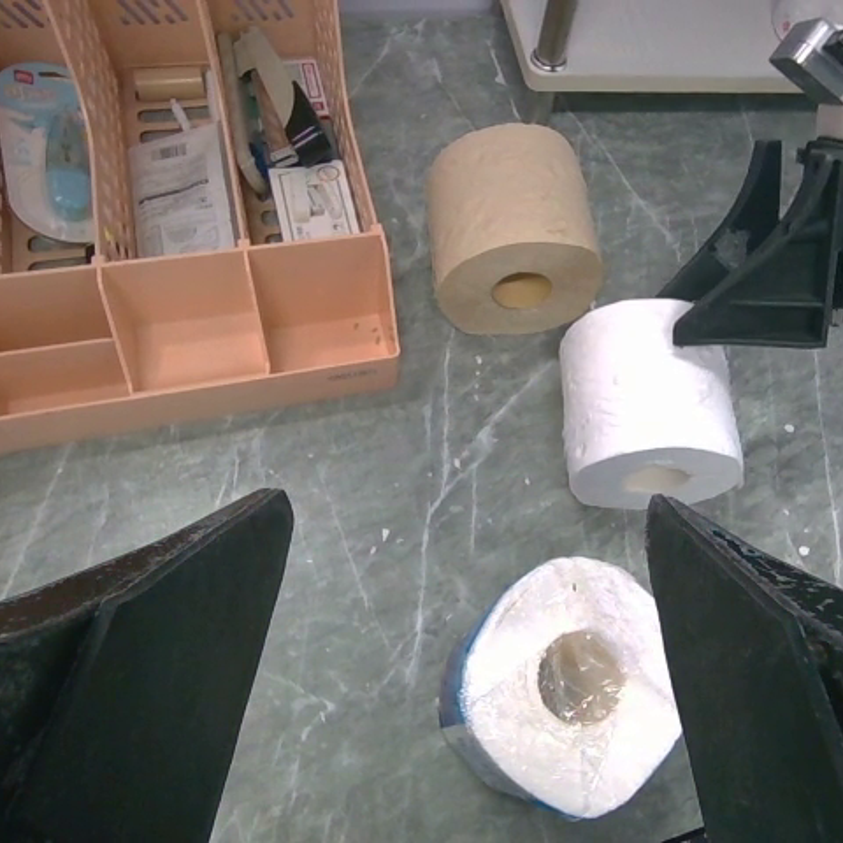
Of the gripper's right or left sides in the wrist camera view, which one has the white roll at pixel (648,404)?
right
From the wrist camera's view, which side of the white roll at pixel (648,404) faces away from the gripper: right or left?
right
